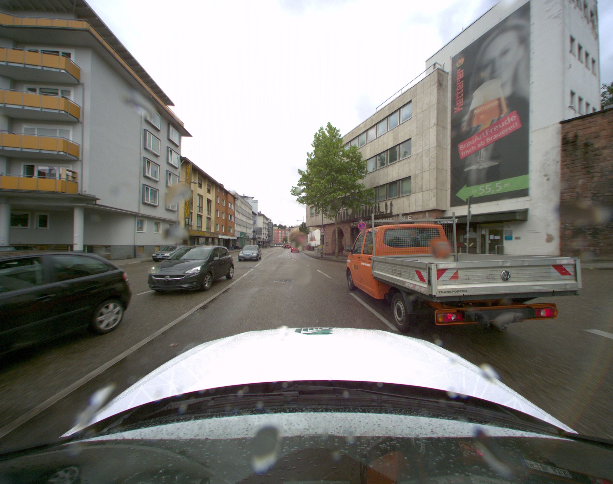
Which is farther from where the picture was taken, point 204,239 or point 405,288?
point 204,239

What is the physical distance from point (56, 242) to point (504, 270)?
30.4 metres

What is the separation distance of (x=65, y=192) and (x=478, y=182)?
94.2 ft

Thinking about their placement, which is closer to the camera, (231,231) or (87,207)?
(87,207)

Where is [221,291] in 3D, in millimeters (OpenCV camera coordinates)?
(-2829, 1592, 7217)

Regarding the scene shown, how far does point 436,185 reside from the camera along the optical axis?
17.7 m

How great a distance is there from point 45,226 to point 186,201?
13.1m

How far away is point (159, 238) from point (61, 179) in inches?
401

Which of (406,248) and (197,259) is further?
(197,259)

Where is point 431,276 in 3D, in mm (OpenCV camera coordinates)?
(1435, 418, 2729)

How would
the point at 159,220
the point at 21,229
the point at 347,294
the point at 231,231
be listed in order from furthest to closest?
the point at 231,231, the point at 159,220, the point at 21,229, the point at 347,294

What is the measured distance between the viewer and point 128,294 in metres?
4.42

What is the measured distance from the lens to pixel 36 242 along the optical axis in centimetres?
1971

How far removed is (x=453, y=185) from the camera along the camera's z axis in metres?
17.7

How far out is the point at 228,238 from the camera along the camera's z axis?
5019cm

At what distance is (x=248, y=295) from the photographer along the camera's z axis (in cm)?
673

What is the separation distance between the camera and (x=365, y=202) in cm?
2260

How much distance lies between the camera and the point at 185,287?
6.82 metres

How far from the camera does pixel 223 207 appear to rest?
161 feet

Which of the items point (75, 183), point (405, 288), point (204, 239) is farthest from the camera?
point (204, 239)

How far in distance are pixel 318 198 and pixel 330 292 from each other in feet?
50.3

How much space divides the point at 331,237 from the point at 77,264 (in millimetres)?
29079

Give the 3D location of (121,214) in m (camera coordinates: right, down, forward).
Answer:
(-17.33, -2.34, 20.95)
